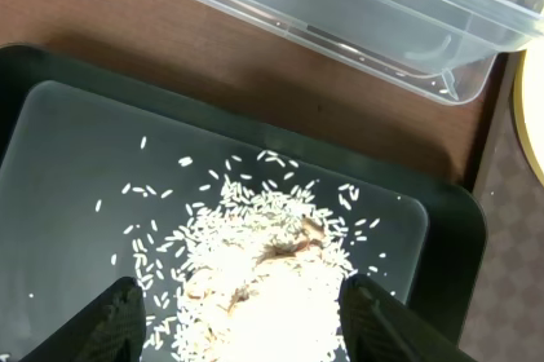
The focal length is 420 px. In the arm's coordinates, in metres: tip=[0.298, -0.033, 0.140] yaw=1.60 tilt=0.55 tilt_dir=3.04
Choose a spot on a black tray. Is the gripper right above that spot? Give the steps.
Black tray: at (30, 148)
Where the gripper would land: (215, 230)
Gap right in the picture ~ -0.107 m
Gap up in the picture ~ 0.046 m
Picture right, in the arm's axes = (cos(yaw), sin(yaw)) = (cos(1.60), sin(1.60)) = (-0.029, 1.000)
Picture up, in the arm's axes = (-sin(yaw), cos(yaw)) = (-1.000, -0.029)
Move = gap right * picture right + gap up * picture up = -0.107 * (-0.029, 1.000) + 0.046 * (-1.000, -0.029) = (-0.043, -0.108) m
New position = tip + move = (0.298, -0.033) + (-0.043, -0.108) = (0.255, -0.141) m
Length of the move = sqrt((-0.043)**2 + (-0.108)**2) = 0.116 m
Lined up (within 0.02 m)? 0.116 >= 0.02, so no
